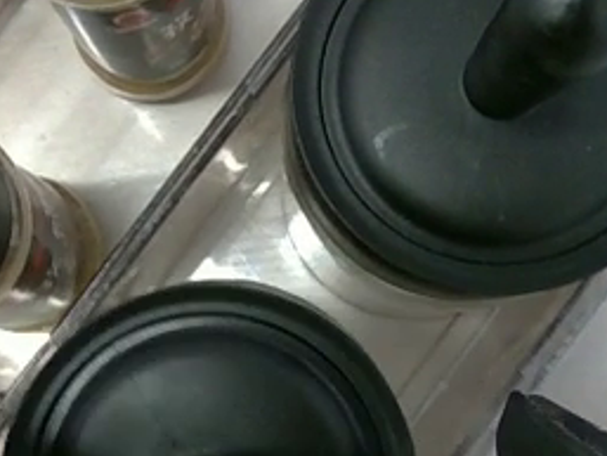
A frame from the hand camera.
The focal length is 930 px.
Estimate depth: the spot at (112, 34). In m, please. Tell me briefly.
I'd estimate 0.199 meters.
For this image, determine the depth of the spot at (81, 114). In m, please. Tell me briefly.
The spot at (81, 114) sits about 0.248 meters away.
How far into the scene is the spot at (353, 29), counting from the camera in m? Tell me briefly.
Depth: 0.138 meters.
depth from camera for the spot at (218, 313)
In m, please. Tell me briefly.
It's 0.127 meters away.
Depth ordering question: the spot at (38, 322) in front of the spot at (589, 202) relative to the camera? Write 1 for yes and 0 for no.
0
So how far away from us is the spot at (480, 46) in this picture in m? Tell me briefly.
I'd estimate 0.122 meters.
